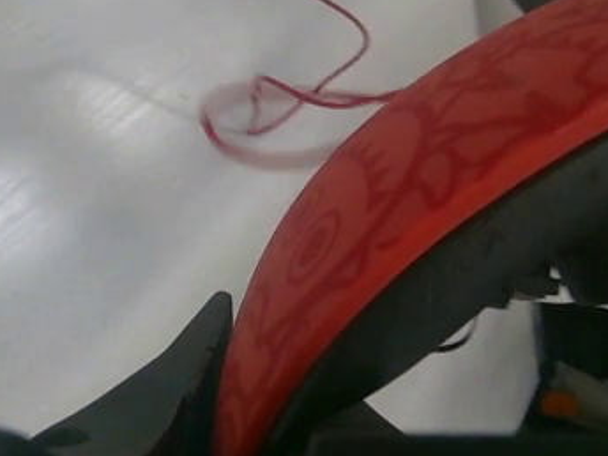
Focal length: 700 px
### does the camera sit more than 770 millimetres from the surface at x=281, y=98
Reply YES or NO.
NO

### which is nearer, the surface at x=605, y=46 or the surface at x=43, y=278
the surface at x=605, y=46

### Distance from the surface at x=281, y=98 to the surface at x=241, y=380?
431 millimetres

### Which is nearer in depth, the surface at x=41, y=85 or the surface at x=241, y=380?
the surface at x=241, y=380

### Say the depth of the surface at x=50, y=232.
354 millimetres

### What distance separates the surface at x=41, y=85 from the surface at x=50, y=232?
75 millimetres

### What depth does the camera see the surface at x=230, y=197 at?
466 millimetres

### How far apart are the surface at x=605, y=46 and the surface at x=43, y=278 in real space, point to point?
332 millimetres

